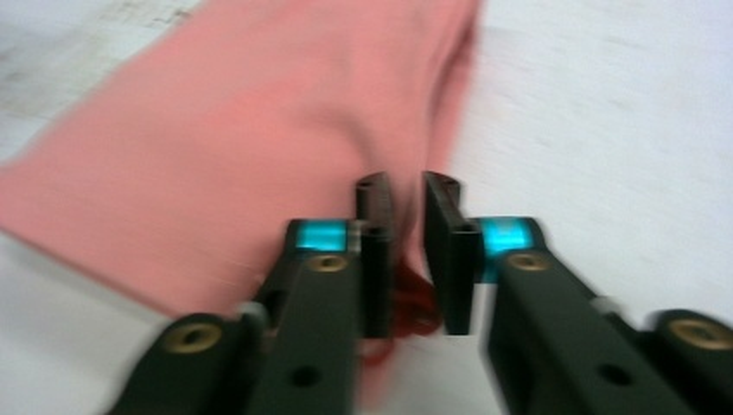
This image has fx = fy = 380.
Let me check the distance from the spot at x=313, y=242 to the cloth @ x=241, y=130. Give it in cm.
11.0 cm
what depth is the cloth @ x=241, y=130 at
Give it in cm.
17.3 cm
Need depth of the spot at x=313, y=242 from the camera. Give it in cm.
8.3 cm
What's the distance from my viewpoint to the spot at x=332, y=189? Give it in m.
0.158 m
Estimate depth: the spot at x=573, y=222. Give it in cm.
14.2 cm
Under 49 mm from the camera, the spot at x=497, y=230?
no
